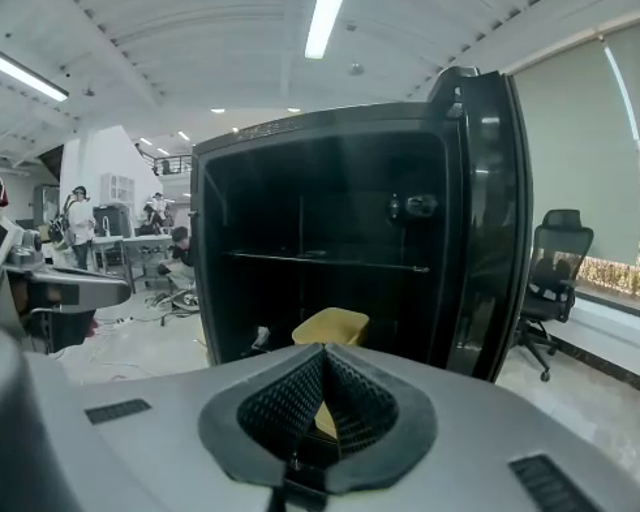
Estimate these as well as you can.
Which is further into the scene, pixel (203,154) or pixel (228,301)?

pixel (228,301)

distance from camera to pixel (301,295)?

20.8 in

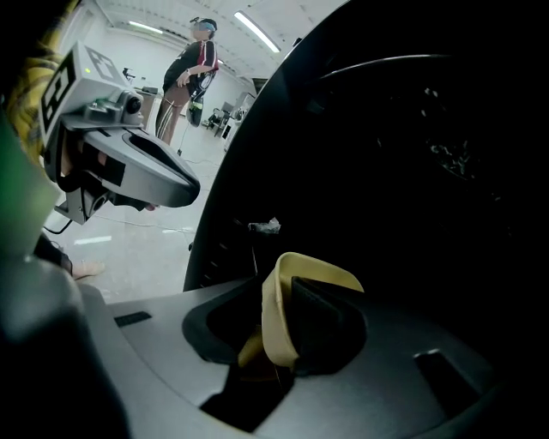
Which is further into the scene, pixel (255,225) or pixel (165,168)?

pixel (255,225)

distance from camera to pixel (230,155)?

5.4 in

